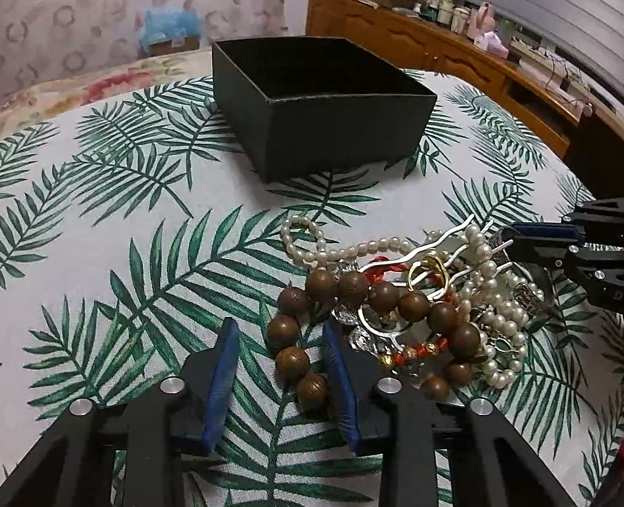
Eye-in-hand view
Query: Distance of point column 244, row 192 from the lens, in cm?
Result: 17.9
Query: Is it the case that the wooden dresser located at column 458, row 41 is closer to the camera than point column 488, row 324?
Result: No.
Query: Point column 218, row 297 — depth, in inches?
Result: 5.4
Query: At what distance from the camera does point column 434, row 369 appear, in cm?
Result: 12.2
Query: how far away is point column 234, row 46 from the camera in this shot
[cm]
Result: 20.7
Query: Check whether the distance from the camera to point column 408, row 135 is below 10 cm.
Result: No.
